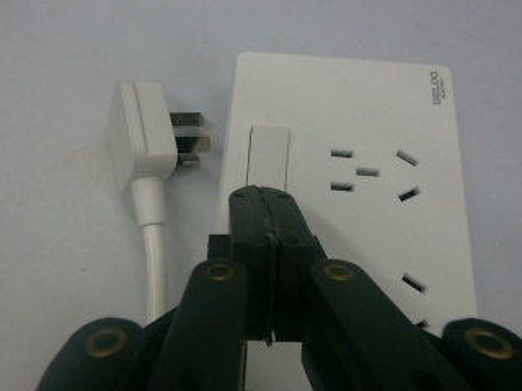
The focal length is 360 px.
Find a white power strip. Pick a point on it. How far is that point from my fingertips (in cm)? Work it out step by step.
Where the fingertips would meet: pixel (255, 215), depth ≈ 11.2 cm
White power strip: pixel (341, 134), depth ≈ 12.9 cm
Forward = object depth - fingertip depth = 12.9 - 11.2 = 1.7 cm
Right of the fingertips ≈ 3.3 cm
Down from the fingertips ≈ -2.9 cm
Distance = sqrt(forward^2 + right^2 + down^2) = sqrt(1.7^2 + 3.3^2 + (-2.9)^2) = 4.7 cm
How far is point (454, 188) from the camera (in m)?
0.122
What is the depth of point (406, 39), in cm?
17.0
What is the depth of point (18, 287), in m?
0.141
